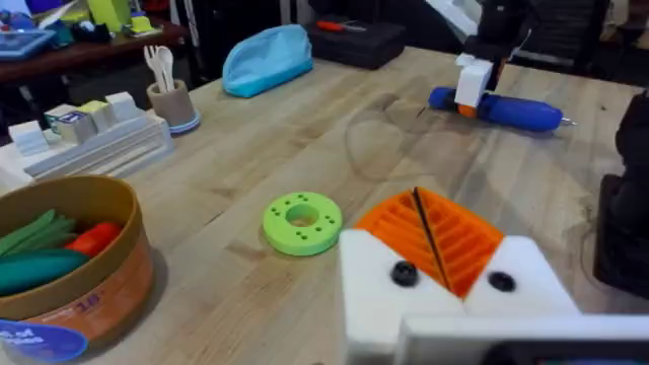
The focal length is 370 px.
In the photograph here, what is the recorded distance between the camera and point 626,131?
1.066 ft

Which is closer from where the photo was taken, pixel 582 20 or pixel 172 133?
pixel 172 133

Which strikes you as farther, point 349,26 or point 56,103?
point 56,103

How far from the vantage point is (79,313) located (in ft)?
0.879

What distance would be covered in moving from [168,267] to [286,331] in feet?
0.474

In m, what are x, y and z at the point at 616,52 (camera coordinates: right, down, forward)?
(1.160, -0.528, 1.454)

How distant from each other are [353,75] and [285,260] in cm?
52.4

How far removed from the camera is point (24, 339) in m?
0.261

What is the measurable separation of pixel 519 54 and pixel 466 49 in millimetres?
1291

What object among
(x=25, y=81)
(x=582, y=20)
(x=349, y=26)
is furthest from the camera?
(x=582, y=20)

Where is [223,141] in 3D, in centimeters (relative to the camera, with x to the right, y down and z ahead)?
(-15.3, -7.0, 57.8)

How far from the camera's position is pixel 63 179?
0.336m

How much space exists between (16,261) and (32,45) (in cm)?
129.9

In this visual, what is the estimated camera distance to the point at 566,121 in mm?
610

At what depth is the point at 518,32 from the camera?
518 millimetres

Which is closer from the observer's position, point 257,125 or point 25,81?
point 257,125

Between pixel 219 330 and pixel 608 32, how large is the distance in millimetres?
1794

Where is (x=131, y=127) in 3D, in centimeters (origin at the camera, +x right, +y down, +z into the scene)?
(-26.7, -8.3, 51.8)

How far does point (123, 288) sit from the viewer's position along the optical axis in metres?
0.292

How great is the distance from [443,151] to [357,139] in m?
0.131

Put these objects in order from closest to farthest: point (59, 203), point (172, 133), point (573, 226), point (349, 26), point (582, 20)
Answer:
1. point (59, 203)
2. point (573, 226)
3. point (172, 133)
4. point (349, 26)
5. point (582, 20)

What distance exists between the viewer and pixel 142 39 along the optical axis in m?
1.369

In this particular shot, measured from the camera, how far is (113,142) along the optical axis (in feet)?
1.641
